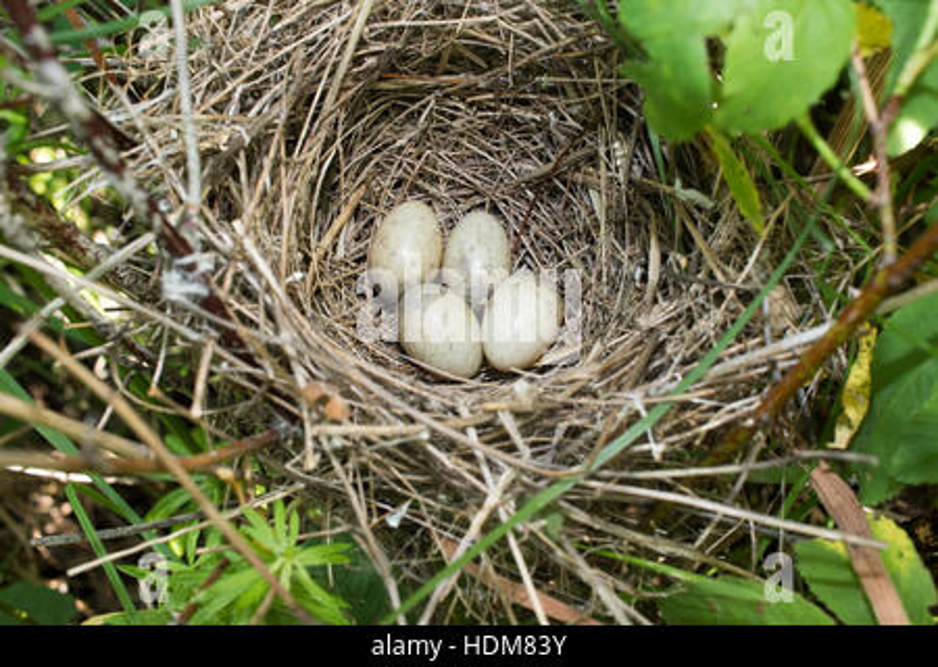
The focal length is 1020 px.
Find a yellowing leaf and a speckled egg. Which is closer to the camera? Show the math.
Yellowing leaf: pixel (855, 394), depth ≈ 19.8 cm
Speckled egg: pixel (476, 257), depth ≈ 26.1 cm
Depths: 19.8 < 26.1
Closer to the camera: yellowing leaf
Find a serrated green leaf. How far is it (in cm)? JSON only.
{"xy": [738, 180], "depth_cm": 19.2}
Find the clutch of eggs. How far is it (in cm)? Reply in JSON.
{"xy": [463, 292], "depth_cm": 26.5}
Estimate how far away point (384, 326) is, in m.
0.26
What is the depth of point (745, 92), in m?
0.16
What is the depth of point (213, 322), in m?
0.19
